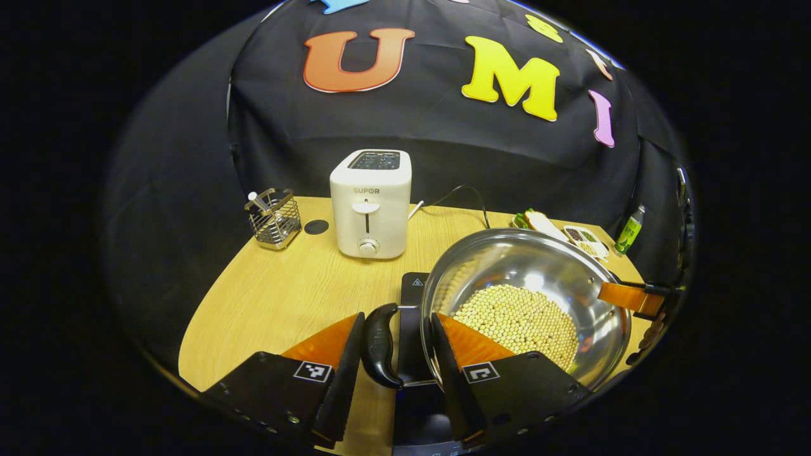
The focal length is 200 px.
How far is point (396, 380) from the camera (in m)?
0.087
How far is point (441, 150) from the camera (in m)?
0.497
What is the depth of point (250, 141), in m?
0.435
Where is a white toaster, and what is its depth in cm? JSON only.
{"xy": [370, 179], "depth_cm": 25.4}
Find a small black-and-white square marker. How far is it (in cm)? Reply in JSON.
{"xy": [313, 371], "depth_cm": 6.1}
